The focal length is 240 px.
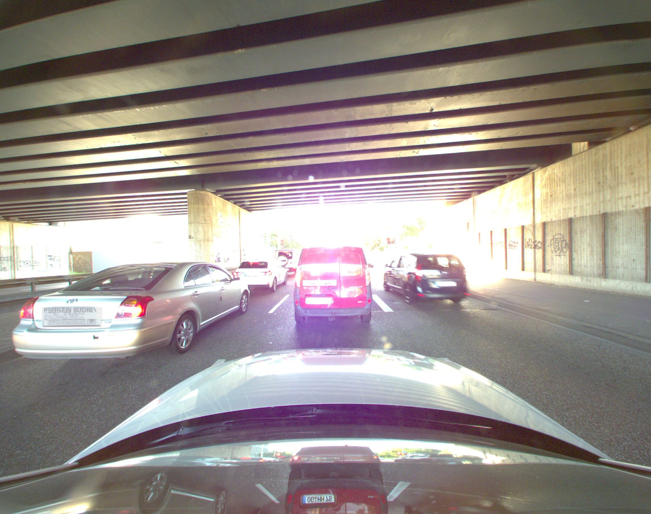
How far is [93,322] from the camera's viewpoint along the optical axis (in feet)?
9.98

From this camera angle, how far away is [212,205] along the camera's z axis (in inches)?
512

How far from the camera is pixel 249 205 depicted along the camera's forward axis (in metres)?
18.0

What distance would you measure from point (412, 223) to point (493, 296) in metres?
64.2

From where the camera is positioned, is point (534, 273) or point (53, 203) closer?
point (534, 273)

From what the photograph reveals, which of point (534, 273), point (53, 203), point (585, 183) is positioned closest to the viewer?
point (585, 183)

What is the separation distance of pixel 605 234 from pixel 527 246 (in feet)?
10.2

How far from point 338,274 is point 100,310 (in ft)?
12.3

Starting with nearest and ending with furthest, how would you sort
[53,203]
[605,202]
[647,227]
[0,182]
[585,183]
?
[647,227] < [605,202] < [585,183] < [0,182] < [53,203]

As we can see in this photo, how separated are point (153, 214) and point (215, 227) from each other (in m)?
11.5

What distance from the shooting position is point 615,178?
286 inches

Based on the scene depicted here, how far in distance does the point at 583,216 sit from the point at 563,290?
8.55ft

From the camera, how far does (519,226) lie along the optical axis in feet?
36.4

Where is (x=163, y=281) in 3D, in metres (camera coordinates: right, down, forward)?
(-2.53, 0.39, 3.71)

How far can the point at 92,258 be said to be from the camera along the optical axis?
27.1m

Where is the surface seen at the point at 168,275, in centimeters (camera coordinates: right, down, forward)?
(-257, 32, 388)

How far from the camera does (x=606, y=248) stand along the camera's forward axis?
753 centimetres

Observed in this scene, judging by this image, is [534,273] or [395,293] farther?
[534,273]

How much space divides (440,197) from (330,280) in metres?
14.9

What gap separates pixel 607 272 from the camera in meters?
7.55

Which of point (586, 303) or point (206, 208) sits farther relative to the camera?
point (206, 208)

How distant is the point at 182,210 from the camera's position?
18.9 meters

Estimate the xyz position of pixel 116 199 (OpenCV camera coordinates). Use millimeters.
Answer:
(-13296, -3481, 15194)
